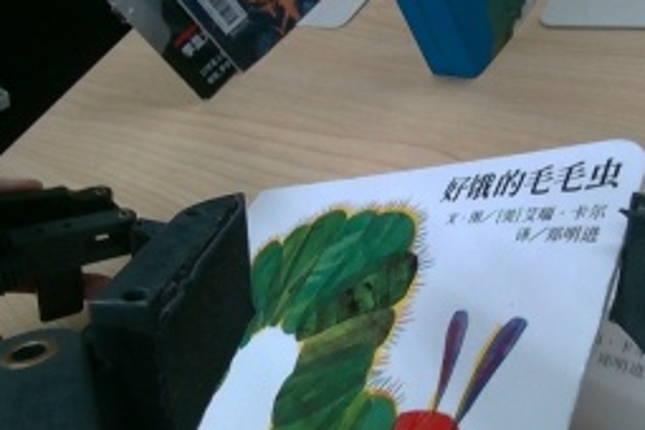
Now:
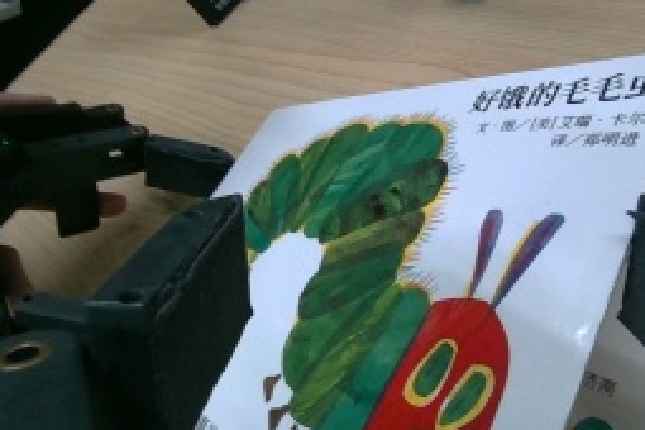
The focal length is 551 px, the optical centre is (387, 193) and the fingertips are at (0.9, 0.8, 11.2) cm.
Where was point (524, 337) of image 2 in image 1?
out of view
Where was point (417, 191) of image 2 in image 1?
[388, 286]
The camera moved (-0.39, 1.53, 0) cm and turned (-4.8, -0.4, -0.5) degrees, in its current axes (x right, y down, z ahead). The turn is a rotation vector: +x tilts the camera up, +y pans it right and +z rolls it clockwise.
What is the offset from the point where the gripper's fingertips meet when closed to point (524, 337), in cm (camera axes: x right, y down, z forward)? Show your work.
Same point in image 1: out of view, so can't triangulate
Depth by eye ≈ 9.1 cm
Right of the camera = (x − centre x) × depth ÷ focal length = (524 − 387) × 9.1 ÷ 551 = 2.3 cm
Down from the camera = (y − centre y) × depth ÷ focal length = (337 − 193) × 9.1 ÷ 551 = 2.4 cm
From the fingertips = (right, down, depth) − fingertips = (2.3, 2.4, 9.1) − (0.9, 0.8, 11.2) = (1.4, 1.6, -2.1) cm
Is that point where the fingertips would close? maybe
